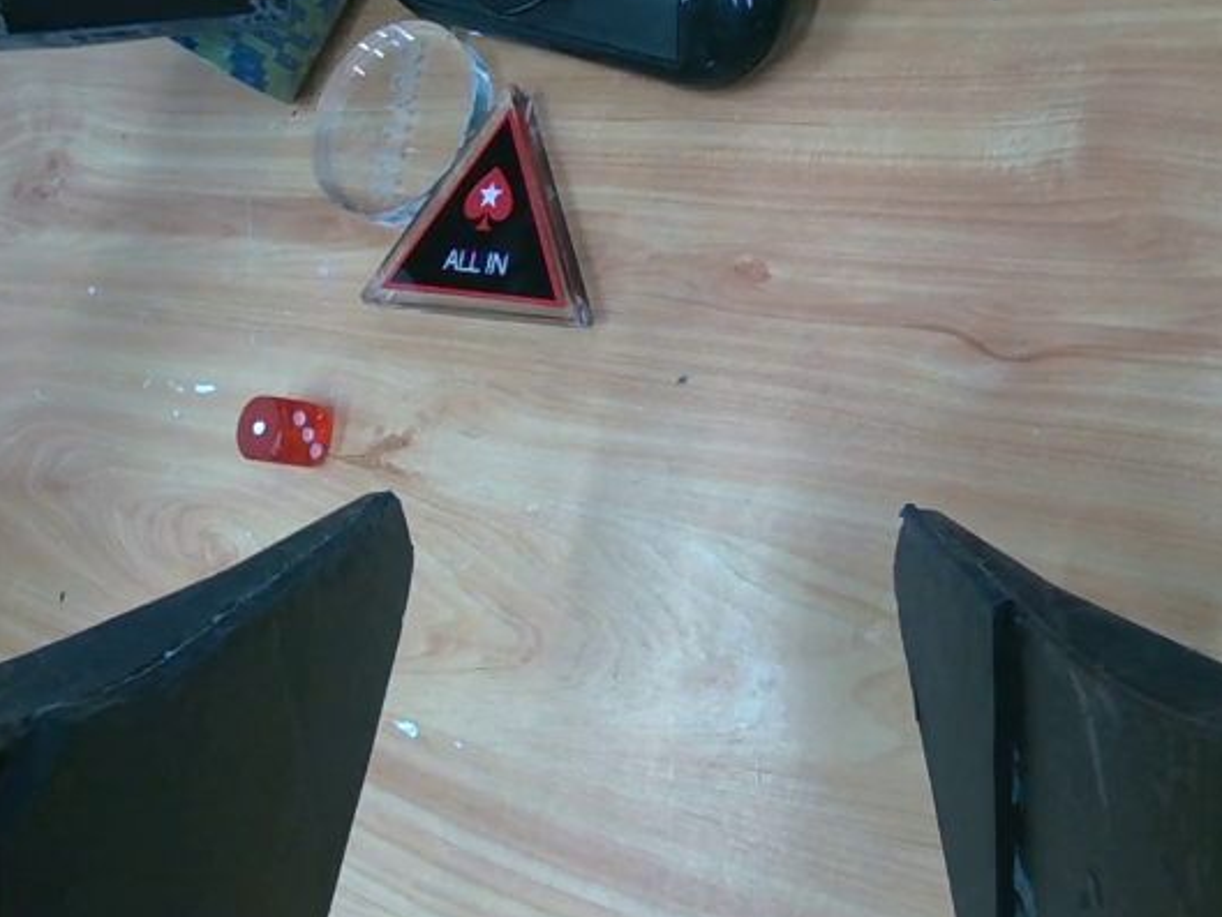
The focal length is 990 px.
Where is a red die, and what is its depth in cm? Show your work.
Location: (285, 423)
Edge pixels: (238, 425), (332, 437)
Size in the image = √((332 - 238)² + (437 - 425)²) = 95 px
Actual size ≈ 2.4 cm
Distance = focal length × actual size / size in the image = 990 × 2.4 / 95 = 25.0 cm
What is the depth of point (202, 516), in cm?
28.9
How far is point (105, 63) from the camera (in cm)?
34.8
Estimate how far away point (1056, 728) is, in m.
0.08
